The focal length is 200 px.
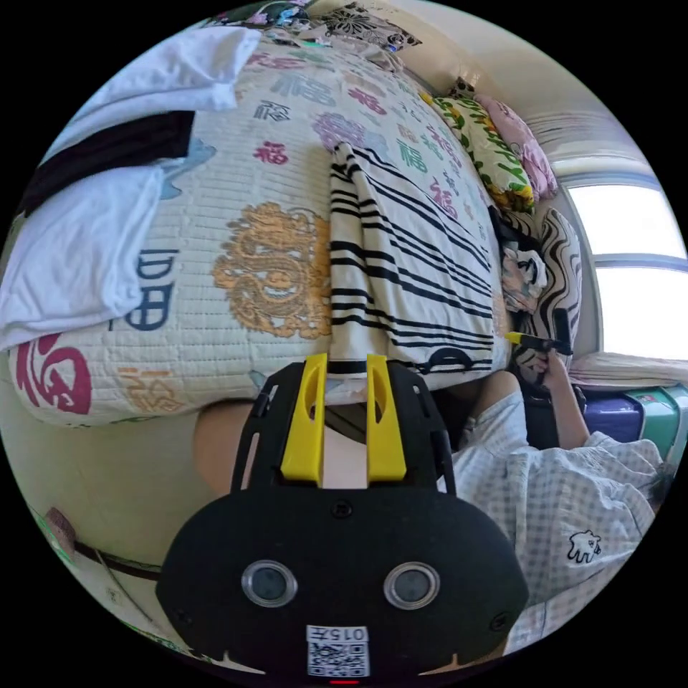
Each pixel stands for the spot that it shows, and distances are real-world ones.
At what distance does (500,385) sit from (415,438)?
62.9 cm

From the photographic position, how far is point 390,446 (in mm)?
68

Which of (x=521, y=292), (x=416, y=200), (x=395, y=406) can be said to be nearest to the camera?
(x=395, y=406)

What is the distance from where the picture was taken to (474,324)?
0.38m

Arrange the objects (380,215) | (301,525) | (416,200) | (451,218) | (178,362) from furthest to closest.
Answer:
1. (451,218)
2. (416,200)
3. (380,215)
4. (178,362)
5. (301,525)

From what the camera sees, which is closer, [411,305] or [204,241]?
[204,241]

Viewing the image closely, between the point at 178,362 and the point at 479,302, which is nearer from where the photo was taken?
the point at 178,362

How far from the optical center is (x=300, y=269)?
19.6 cm

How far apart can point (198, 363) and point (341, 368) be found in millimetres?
130

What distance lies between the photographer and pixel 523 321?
627 millimetres

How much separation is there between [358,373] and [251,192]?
22.9 cm

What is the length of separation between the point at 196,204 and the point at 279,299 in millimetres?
137

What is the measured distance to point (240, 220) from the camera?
0.524 feet

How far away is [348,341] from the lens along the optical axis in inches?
7.88

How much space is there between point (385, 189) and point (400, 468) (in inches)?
12.82

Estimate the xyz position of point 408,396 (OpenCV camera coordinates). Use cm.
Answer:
(2.7, 2.1, 8.9)

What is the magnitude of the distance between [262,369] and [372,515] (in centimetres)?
15.1

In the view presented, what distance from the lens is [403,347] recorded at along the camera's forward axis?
25.2 centimetres

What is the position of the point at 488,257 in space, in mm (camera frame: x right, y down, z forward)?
(442, -292, 504)

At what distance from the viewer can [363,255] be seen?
8.61 inches

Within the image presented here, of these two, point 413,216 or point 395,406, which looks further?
point 413,216

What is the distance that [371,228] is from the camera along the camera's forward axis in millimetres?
212

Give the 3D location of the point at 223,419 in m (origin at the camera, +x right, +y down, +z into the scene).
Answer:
(-0.106, 0.058, 0.145)
